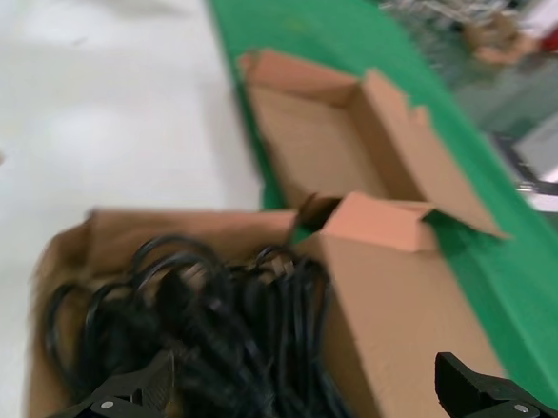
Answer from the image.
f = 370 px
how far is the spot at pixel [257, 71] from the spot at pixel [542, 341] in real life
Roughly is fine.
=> 0.51 metres
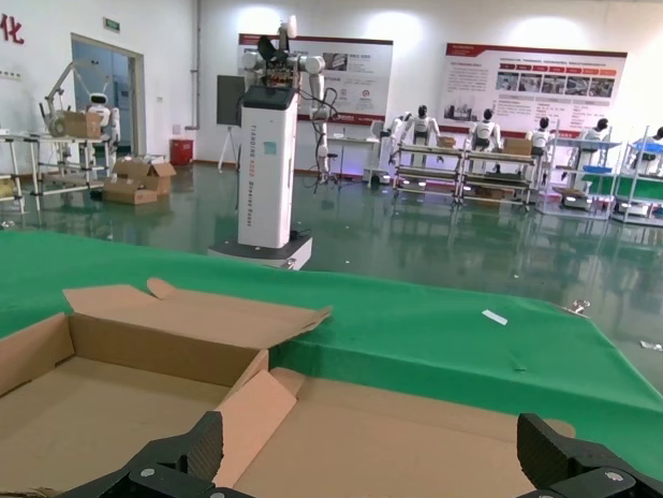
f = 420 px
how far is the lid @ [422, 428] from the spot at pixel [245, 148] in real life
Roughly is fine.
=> 2.33 metres
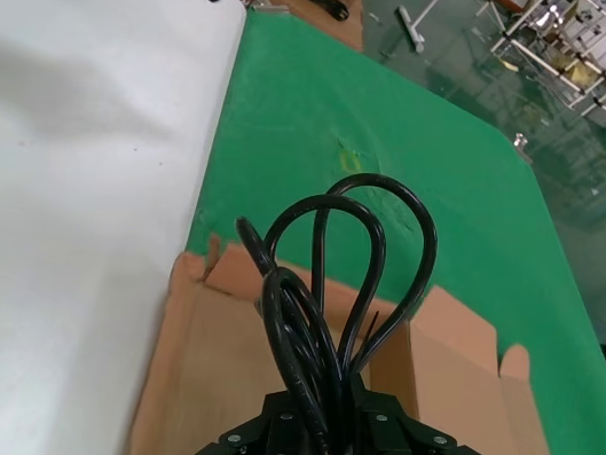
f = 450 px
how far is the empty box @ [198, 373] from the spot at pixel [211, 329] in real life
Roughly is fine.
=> 0.04 metres
